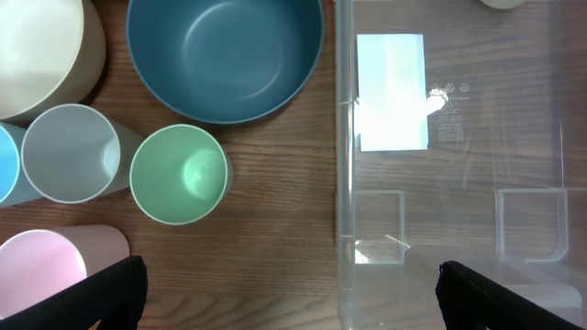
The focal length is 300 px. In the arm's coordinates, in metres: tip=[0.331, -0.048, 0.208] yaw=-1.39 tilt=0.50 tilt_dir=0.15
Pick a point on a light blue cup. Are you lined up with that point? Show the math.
Light blue cup: pixel (19, 192)
Where the gripper would land: (289, 207)
Gap right in the image ≈ -0.216 m
Gap up in the image ≈ 0.016 m
Image right, in the arm's axes = (cos(yaw), sin(yaw)) = (cos(-1.39), sin(-1.39)) = (0.180, -0.984)
Image up, in the arm's axes = (-sin(yaw), cos(yaw)) = (0.984, 0.180)
Move = gap right · image right + gap up · image up = -0.216 · (0.180, -0.984) + 0.016 · (0.984, 0.180) = (-0.023, 0.215) m
Goal = tip + move = (0.331, -0.048) + (-0.023, 0.215) = (0.308, 0.167) m
Length of the move = √((-0.023)² + 0.215²) = 0.216 m
Lined up (within 0.02 m)? 0.216 ≥ 0.02, so no
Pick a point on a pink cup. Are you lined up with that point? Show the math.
Pink cup: pixel (49, 258)
Where the gripper would land: (289, 207)
Gap right in the image ≈ -0.220 m
Gap up in the image ≈ -0.046 m
Image right, in the arm's axes = (cos(yaw), sin(yaw)) = (cos(-1.39), sin(-1.39)) = (0.180, -0.984)
Image up, in the arm's axes = (-sin(yaw), cos(yaw)) = (0.984, 0.180)
Move = gap right · image right + gap up · image up = -0.220 · (0.180, -0.984) + (-0.046) · (0.984, 0.180) = (-0.085, 0.208) m
Goal = tip + move = (0.331, -0.048) + (-0.085, 0.208) = (0.246, 0.160) m
Length of the move = √((-0.085)² + 0.208²) = 0.225 m
Lined up (within 0.02 m)? 0.225 ≥ 0.02, so no
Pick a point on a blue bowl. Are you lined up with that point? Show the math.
Blue bowl: pixel (225, 53)
Where the gripper would land: (289, 207)
Gap right in the image ≈ -0.071 m
Gap up in the image ≈ 0.161 m
Image right, in the arm's axes = (cos(yaw), sin(yaw)) = (cos(-1.39), sin(-1.39)) = (0.180, -0.984)
Image up, in the arm's axes = (-sin(yaw), cos(yaw)) = (0.984, 0.180)
Move = gap right · image right + gap up · image up = -0.071 · (0.180, -0.984) + 0.161 · (0.984, 0.180) = (0.146, 0.099) m
Goal = tip + move = (0.331, -0.048) + (0.146, 0.099) = (0.477, 0.051) m
Length of the move = √(0.146² + 0.099²) = 0.176 m
Lined up (within 0.02 m)? 0.176 ≥ 0.02, so no
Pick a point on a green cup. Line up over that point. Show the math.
Green cup: pixel (182, 170)
Where the gripper would land: (289, 207)
Gap right in the image ≈ -0.111 m
Gap up in the image ≈ 0.037 m
Image right, in the arm's axes = (cos(yaw), sin(yaw)) = (cos(-1.39), sin(-1.39)) = (0.180, -0.984)
Image up, in the arm's axes = (-sin(yaw), cos(yaw)) = (0.984, 0.180)
Move = gap right · image right + gap up · image up = -0.111 · (0.180, -0.984) + 0.037 · (0.984, 0.180) = (0.016, 0.116) m
Goal = tip + move = (0.331, -0.048) + (0.016, 0.116) = (0.347, 0.068) m
Length of the move = √(0.016² + 0.116²) = 0.117 m
Already lined up (within 0.02 m)? 0.117 ≥ 0.02, so no
